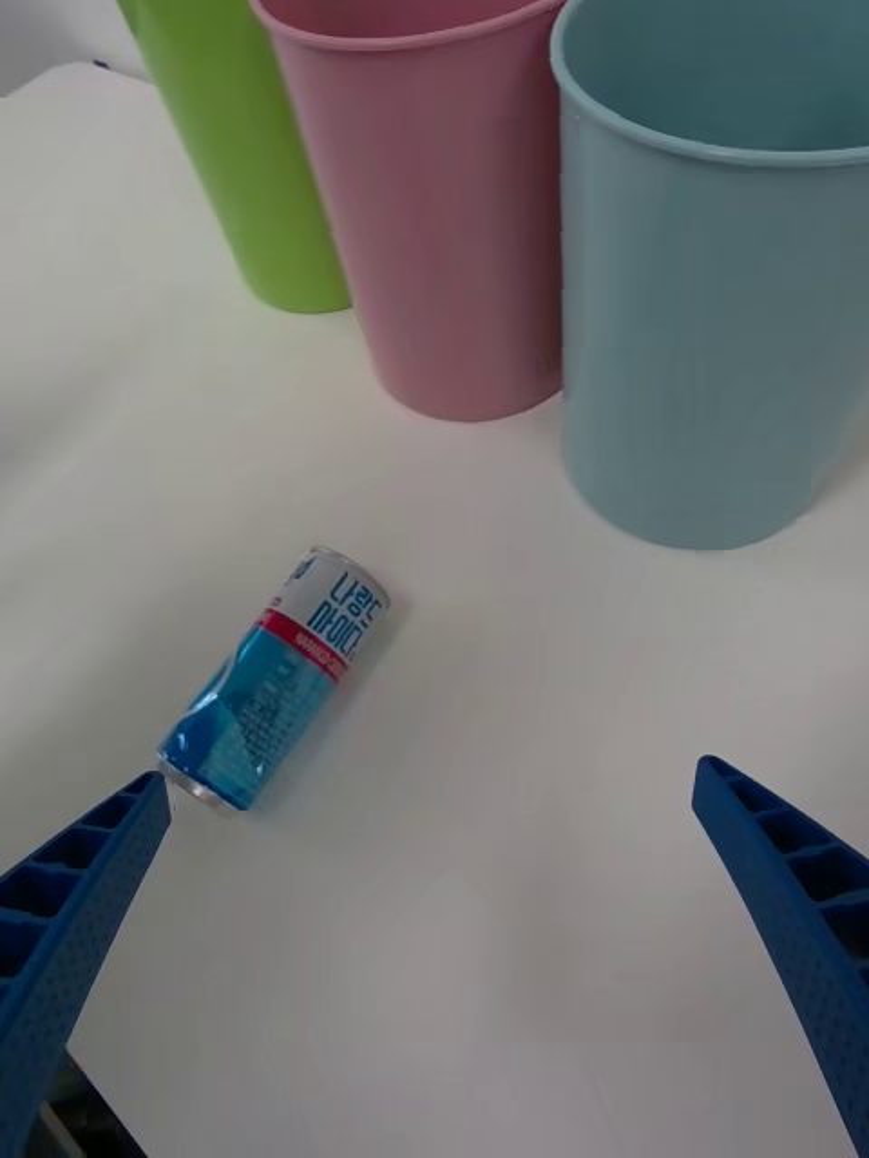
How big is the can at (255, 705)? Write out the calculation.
Actual span ≈ 13.1 cm
Opposite edges: (192, 792), (359, 567)
Span in the image = √((359 − 192)² + (792 − 567)²) = 280 px
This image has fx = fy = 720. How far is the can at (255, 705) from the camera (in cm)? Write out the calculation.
Depth = focal length × actual span / span in the image = 720 × 13.1 / 280 = 33.7 cm
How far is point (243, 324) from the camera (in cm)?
54.4
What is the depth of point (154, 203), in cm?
64.8
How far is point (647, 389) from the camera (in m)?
0.307
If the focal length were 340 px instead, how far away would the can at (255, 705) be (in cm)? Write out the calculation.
Depth = focal length × actual span / span in the image = 340 × 13.1 / 280 = 15.9 cm
